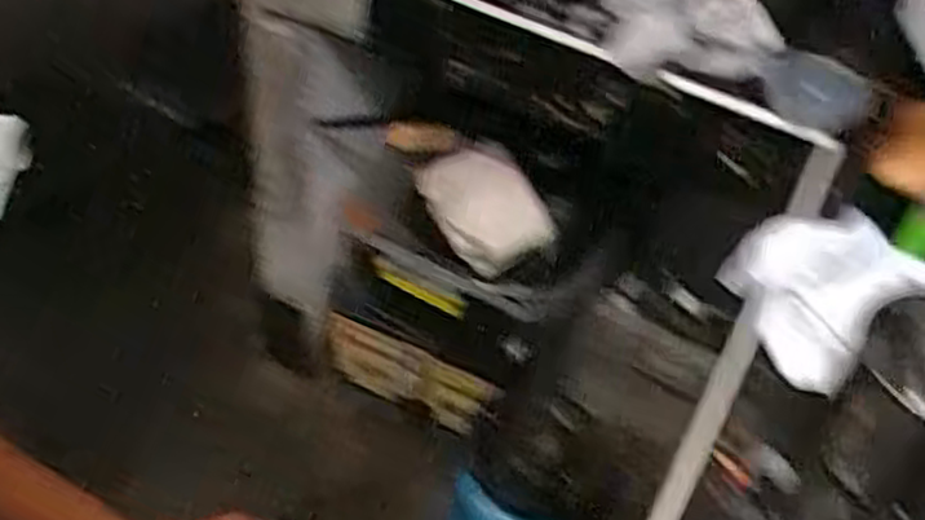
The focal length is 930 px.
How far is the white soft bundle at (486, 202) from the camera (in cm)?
146.8
